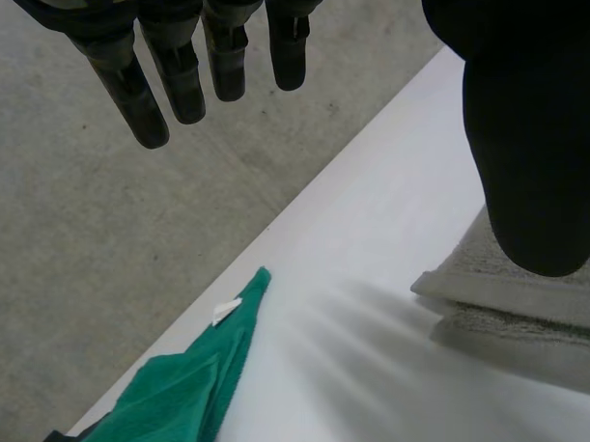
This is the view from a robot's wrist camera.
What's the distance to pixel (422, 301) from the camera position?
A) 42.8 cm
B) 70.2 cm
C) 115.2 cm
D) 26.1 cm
D)
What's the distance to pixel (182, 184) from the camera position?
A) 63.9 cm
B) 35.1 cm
A)
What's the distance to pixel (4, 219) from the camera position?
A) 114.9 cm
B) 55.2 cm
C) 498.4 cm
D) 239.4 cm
B)
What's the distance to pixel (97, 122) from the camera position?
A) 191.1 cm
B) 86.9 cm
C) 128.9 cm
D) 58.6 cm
D)
